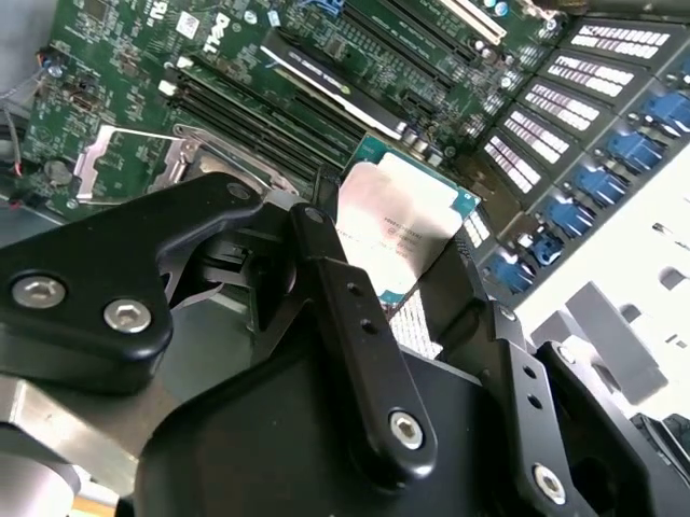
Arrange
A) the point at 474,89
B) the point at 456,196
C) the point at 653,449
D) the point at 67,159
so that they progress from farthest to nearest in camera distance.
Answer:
the point at 67,159 > the point at 474,89 > the point at 456,196 > the point at 653,449

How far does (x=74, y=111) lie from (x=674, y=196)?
0.362 metres

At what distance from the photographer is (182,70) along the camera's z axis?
0.271m

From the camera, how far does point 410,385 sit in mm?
74

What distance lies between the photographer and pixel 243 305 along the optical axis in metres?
0.394

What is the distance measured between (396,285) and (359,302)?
7.4 centimetres

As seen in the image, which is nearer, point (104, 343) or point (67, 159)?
point (104, 343)

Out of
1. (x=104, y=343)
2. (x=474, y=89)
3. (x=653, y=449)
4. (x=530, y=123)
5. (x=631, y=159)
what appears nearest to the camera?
(x=104, y=343)

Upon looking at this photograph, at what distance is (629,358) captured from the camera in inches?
11.77

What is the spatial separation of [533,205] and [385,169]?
0.118m

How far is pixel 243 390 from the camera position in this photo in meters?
0.065

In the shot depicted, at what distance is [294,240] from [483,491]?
0.065 meters

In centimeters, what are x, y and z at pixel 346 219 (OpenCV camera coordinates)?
(0.1, -1.3, 14.5)

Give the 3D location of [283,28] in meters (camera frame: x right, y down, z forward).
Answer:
(-0.039, -0.147, 0.274)

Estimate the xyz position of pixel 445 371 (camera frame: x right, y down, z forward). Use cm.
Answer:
(2.2, 2.5, 9.2)

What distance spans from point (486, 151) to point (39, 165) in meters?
0.334

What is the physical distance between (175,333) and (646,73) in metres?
0.332

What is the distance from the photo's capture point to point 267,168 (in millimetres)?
322

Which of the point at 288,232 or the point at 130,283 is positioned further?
the point at 288,232

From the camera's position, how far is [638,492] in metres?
0.082

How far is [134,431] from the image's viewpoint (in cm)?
6.2

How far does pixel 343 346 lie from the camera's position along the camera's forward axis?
74 mm
